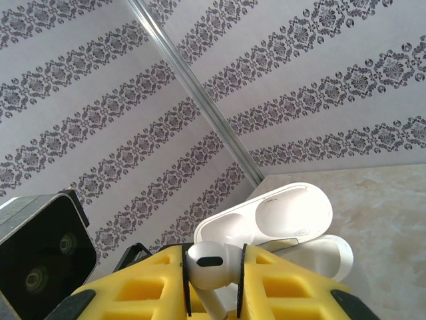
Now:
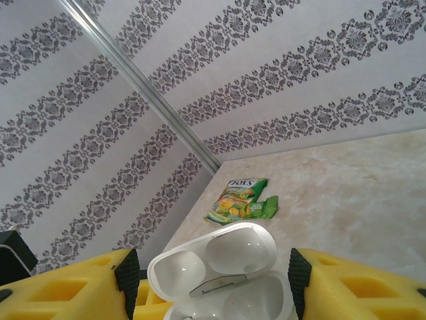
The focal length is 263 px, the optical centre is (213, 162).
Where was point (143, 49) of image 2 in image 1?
[202, 57]
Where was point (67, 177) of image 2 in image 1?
[118, 171]
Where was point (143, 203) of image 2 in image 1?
[184, 206]
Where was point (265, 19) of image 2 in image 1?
[333, 30]
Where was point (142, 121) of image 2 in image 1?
[192, 126]
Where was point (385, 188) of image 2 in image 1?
out of view
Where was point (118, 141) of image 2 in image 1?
[168, 142]
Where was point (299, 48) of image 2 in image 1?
[367, 61]
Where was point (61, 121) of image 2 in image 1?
[119, 118]
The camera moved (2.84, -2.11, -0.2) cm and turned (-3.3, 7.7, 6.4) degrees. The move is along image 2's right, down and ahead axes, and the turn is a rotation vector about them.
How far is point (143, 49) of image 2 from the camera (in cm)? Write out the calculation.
Same point in image 1: (202, 57)
Lens distortion: small
Without the rotation = (202, 57) rotated by (3.3, -7.7, -6.4) degrees = (152, 41)
Parallax in x = 152 - 143 = 9 px, too small to triangulate
Depth: about 72.3 cm
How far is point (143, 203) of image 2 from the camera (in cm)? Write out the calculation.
Same point in image 1: (184, 206)
Lens distortion: small
Without the rotation = (184, 206) rotated by (3.3, -7.7, -6.4) degrees = (152, 196)
Parallax in x = 152 - 143 = 9 px, too small to triangulate
Depth: about 79.4 cm
